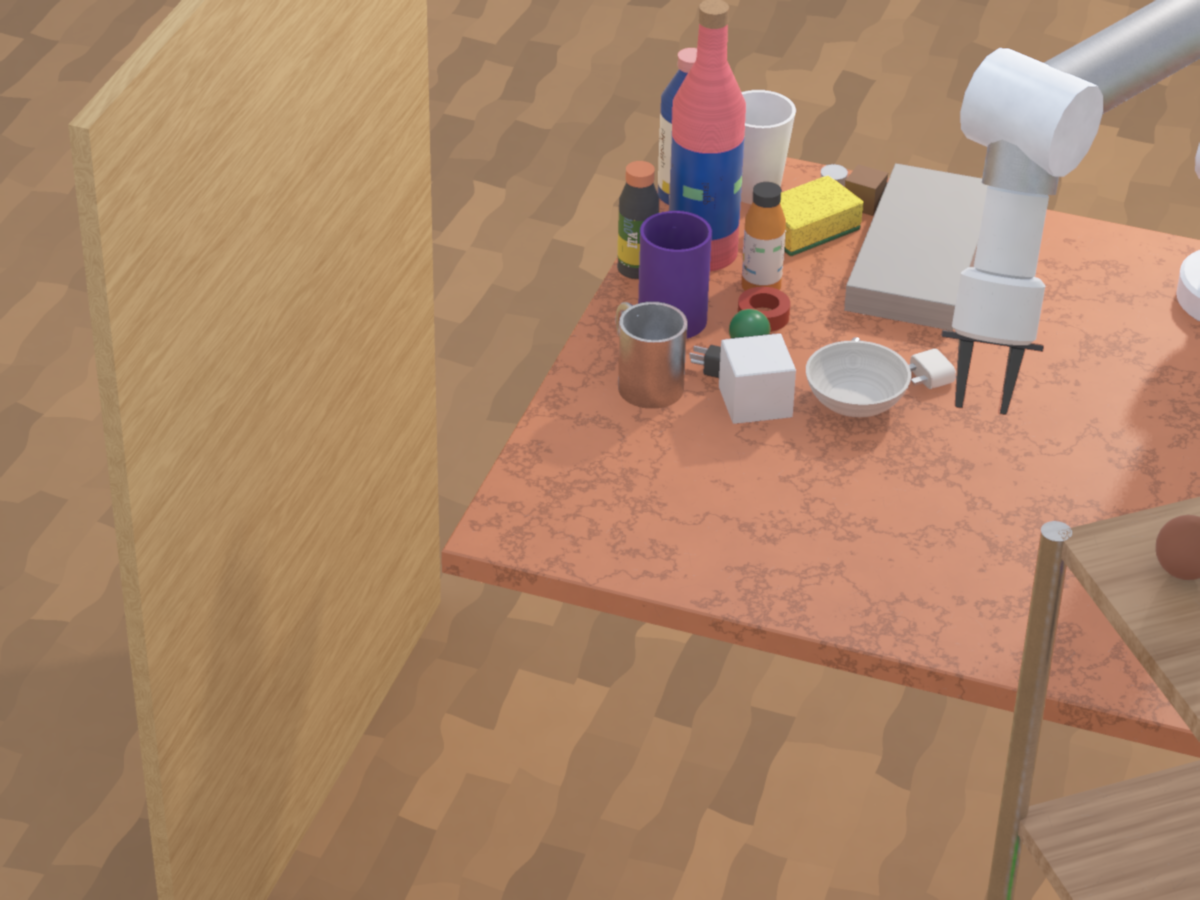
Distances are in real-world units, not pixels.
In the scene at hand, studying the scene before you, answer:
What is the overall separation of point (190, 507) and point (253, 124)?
0.397 m

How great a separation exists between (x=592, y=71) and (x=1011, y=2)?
78.9 centimetres

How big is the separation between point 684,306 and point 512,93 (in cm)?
199.6

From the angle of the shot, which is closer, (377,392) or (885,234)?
(885,234)

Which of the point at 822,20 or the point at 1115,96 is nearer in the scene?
the point at 1115,96

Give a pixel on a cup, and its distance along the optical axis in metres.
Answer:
(765, 139), 3.117 metres

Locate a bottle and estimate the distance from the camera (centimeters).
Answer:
(634, 215), 301.6 centimeters

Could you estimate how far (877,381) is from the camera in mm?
2922

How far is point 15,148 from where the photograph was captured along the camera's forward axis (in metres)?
4.730

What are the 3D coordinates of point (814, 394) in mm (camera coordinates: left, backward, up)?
(-214, -2880, 55)

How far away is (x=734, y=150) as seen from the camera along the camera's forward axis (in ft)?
9.831

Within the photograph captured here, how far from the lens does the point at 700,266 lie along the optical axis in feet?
9.638

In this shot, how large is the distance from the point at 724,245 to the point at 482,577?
539 mm

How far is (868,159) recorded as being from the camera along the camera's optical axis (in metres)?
4.748

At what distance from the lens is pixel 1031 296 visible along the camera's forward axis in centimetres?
261.7

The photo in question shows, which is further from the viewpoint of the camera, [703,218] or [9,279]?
[9,279]

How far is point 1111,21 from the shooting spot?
510.8cm

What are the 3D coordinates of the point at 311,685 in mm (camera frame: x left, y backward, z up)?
(344, -3449, -281)

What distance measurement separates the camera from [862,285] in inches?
118.41
